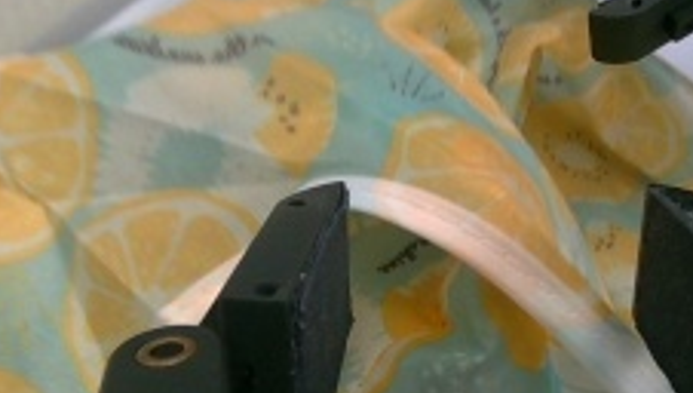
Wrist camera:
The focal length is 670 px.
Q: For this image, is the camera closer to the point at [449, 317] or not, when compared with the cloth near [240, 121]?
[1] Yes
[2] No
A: 1
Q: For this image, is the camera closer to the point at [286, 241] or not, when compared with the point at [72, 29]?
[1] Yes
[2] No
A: 1
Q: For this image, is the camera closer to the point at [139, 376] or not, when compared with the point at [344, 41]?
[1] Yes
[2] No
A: 1
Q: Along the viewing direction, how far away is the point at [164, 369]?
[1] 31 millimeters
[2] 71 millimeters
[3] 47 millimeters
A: 2
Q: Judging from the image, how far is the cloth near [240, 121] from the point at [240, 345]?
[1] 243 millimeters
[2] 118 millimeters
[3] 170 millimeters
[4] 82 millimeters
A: 2
